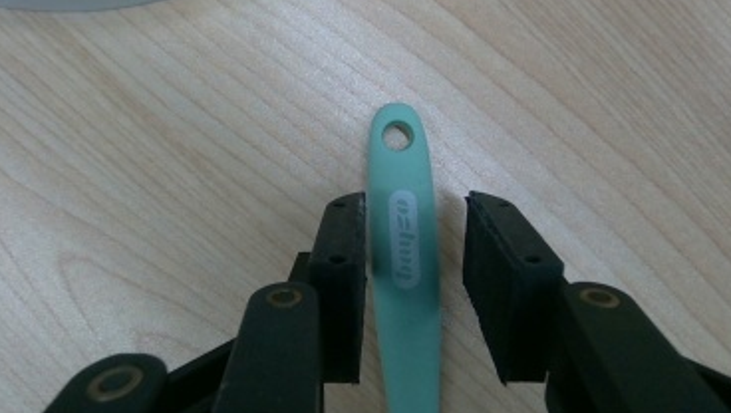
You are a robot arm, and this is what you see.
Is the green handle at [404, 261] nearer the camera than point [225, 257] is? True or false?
true
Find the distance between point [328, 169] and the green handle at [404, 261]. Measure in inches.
1.4 inches
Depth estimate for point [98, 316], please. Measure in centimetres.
11.6 centimetres
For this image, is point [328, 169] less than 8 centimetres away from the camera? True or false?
false
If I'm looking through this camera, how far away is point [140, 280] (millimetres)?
116 millimetres
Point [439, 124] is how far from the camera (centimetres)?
11.5 centimetres
